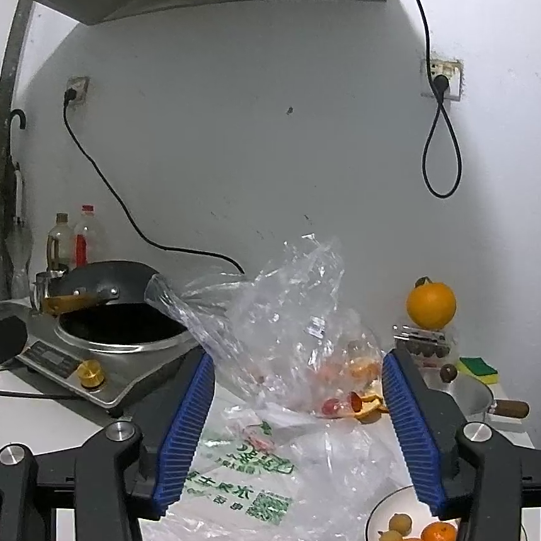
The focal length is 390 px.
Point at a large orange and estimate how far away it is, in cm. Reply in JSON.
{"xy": [431, 304], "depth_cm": 68.0}
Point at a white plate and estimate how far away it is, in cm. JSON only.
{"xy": [403, 500], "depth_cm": 36.3}
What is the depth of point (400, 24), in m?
0.750
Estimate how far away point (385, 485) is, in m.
0.368
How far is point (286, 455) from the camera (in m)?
0.452
